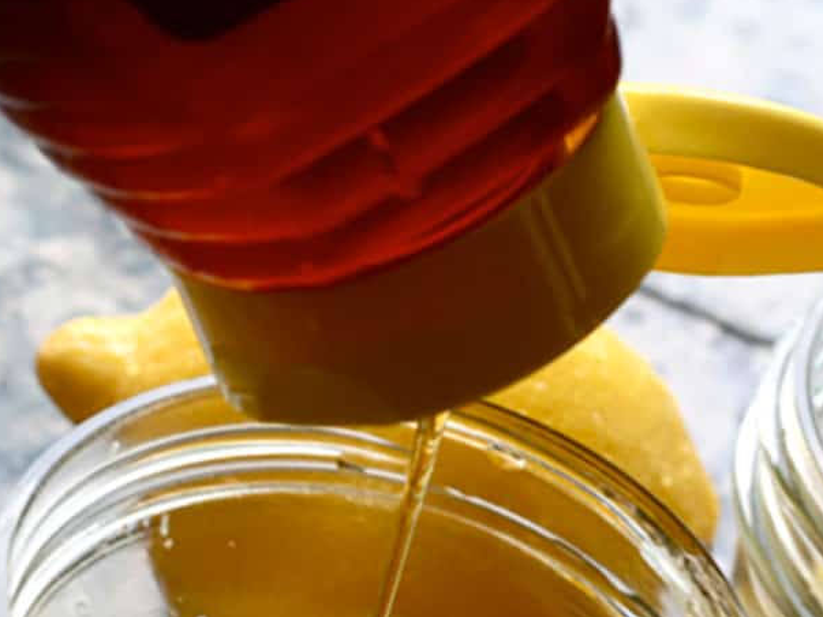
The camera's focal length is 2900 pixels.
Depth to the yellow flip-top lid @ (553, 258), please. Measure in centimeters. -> 28.0 cm
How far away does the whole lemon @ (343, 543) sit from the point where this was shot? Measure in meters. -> 0.354 m
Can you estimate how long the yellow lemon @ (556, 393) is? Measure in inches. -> 3.3 in
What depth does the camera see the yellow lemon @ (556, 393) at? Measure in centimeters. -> 36.7 cm
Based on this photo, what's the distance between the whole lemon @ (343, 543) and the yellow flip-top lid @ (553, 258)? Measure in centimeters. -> 8.4 cm
